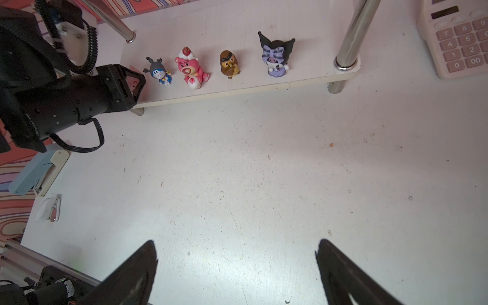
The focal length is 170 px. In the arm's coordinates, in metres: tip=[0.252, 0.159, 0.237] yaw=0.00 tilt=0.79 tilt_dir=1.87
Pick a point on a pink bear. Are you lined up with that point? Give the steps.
Pink bear: at (191, 69)
Going straight down, the gripper lands at: (272, 219)
Offset right in the image ≈ -0.122 m
Offset up in the image ≈ 0.239 m
Image right, in the arm's axes = (cos(yaw), sin(yaw)) = (cos(0.00), sin(0.00)) = (1.000, 0.000)
Image up, in the arm's axes = (-sin(yaw), cos(yaw)) = (0.000, 1.000)
Move = offset right * image right + offset up * image up = -0.122 * (1.000, 0.000) + 0.239 * (0.000, 1.000) = (-0.122, 0.239) m
Goal = tip + move = (0.252, 0.159) + (-0.122, 0.239) = (0.130, 0.398) m
Distance to move = sqrt((-0.122)^2 + 0.239^2) = 0.268 m
Lined up (within 0.02 m)? 0.268 >= 0.02, so no
